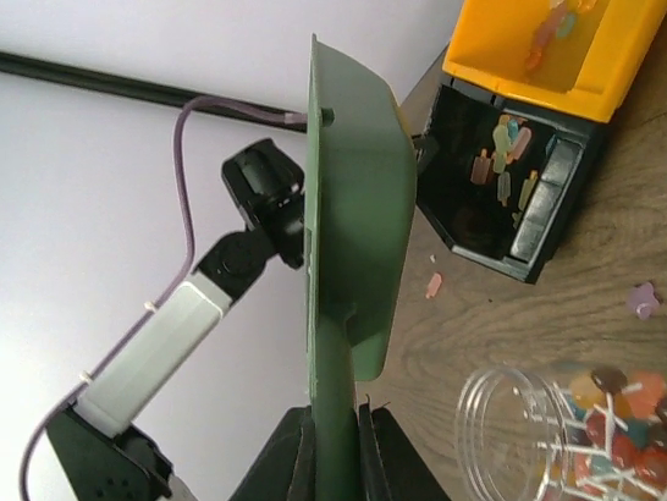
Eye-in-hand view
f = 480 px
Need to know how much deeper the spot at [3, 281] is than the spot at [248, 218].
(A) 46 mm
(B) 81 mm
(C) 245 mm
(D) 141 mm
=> (C) 245 mm
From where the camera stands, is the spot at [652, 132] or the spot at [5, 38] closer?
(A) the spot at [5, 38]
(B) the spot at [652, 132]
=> (B) the spot at [652, 132]
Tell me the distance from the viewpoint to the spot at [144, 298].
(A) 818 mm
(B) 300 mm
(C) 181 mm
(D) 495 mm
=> (A) 818 mm
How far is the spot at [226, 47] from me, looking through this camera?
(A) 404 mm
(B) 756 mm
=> (B) 756 mm
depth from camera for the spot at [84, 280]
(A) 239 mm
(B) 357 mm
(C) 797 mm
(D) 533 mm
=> (C) 797 mm
